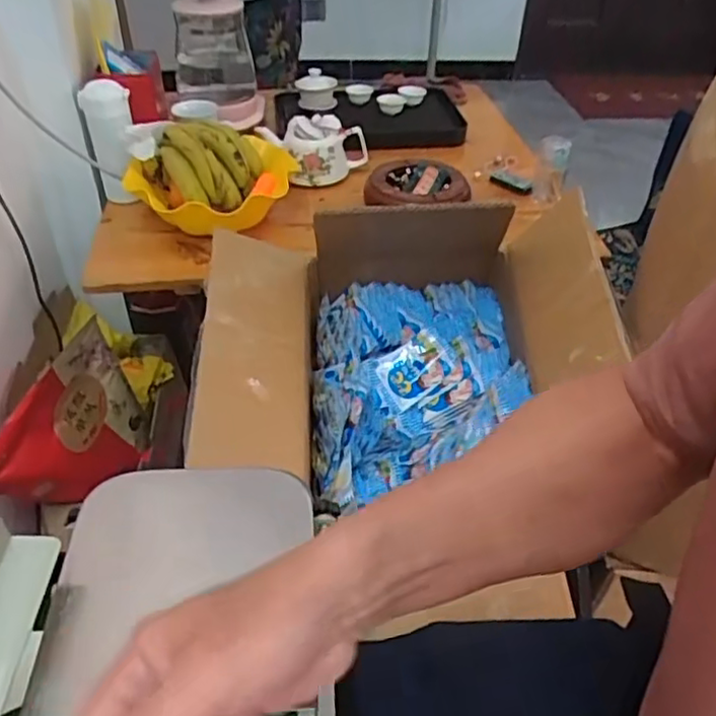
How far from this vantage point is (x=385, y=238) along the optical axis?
82.5 centimetres

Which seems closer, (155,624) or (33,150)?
(155,624)

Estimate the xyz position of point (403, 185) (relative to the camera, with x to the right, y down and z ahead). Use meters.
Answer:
(0.072, -0.276, 1.039)

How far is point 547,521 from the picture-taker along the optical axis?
34.6 cm

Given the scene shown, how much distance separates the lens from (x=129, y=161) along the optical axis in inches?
38.23

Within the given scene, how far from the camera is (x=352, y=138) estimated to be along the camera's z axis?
1.112 m

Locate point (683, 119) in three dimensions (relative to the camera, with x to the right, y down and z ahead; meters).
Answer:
(0.757, -0.556, 1.513)

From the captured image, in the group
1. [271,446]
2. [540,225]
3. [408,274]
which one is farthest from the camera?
[408,274]

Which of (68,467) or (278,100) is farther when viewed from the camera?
(278,100)

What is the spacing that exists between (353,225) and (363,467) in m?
0.298

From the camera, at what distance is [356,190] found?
1084 mm

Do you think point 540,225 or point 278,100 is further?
point 278,100

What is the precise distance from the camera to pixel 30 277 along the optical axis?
0.992 metres

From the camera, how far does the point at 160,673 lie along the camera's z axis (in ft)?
0.902

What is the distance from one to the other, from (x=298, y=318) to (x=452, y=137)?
640mm

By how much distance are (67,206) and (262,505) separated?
79.3 cm

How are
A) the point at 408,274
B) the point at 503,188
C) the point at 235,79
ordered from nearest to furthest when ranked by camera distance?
the point at 408,274 → the point at 503,188 → the point at 235,79

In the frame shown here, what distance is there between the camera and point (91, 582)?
42.4cm

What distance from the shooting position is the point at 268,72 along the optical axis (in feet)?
6.317

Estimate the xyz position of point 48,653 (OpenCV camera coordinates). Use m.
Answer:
(-0.196, 0.187, 0.410)

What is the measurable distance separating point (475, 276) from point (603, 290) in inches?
9.56

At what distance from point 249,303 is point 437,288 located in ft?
0.948

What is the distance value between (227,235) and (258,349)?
0.573ft
